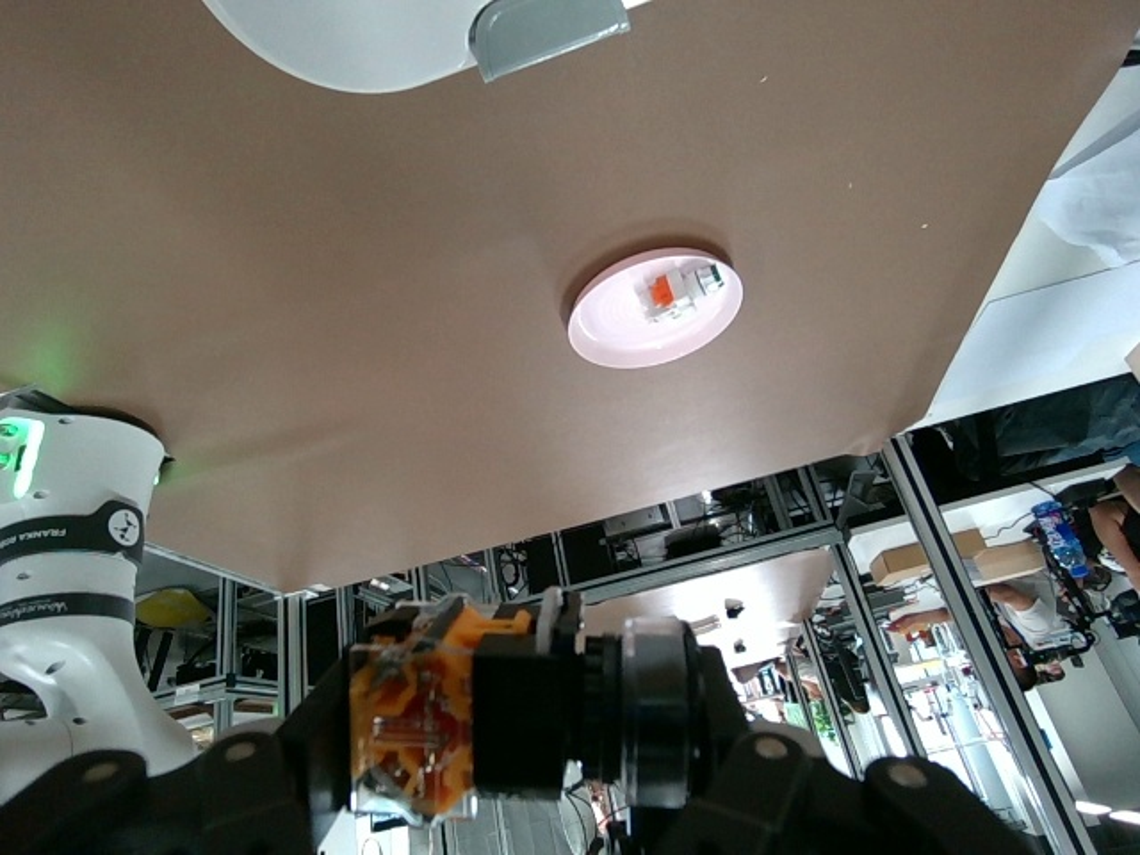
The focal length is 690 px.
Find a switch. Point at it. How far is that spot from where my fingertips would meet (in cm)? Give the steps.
Where the fingertips would meet: pixel (532, 696), depth ≈ 16.4 cm
Switch: pixel (674, 291), depth ≈ 66.4 cm
Forward = object depth − fingertip depth = 66.4 − 16.4 = 50.0 cm
Right of the fingertips ≈ 10.5 cm
Down from the fingertips ≈ -20.0 cm
Distance = √(forward² + right² + down²) = √(50.0² + 10.5² + (-20.0)²) = 54.9 cm
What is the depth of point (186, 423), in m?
0.738
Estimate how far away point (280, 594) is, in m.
1.292
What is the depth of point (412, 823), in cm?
12.7
